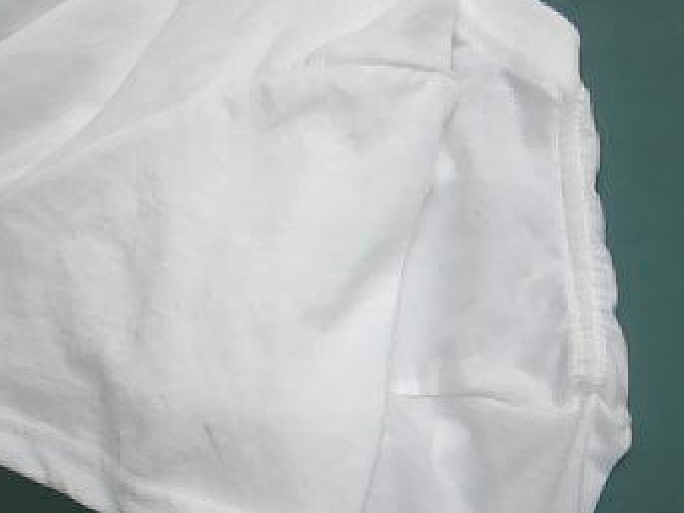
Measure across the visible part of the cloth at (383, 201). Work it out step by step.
Real span ≈ 24.6 cm
Edge pixels: (27, 476), (578, 52)
Span in pixels = √((578 − 27)² + (476 − 52)²) = 695 px
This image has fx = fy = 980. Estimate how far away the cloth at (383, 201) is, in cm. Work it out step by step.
Distance from the camera = focal length × real span ÷ span in pixels = 980 × 24.6 ÷ 695 = 34.7 cm
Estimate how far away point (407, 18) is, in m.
0.367
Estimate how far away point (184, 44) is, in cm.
37.4
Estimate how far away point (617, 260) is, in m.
0.340
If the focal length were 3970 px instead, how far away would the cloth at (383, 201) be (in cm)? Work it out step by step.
Distance from the camera = focal length × real span ÷ span in pixels = 3970 × 24.6 ÷ 695 = 140.5 cm
